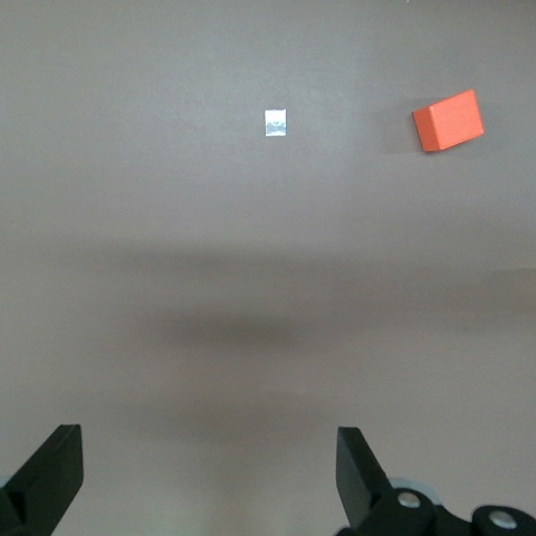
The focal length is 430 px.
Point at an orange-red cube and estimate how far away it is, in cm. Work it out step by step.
Pixel: (451, 122)
Endpoints: (441, 101), (457, 143)
Span in pixels = √((457 - 441)² + (143 - 101)²) = 45 px
Real span ≈ 4.8 cm
Depth = focal length × real span / span in pixels = 430 × 4.8 / 45 = 45.9 cm
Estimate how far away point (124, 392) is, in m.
0.595
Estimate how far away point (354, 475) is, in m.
0.125
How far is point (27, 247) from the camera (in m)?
0.547
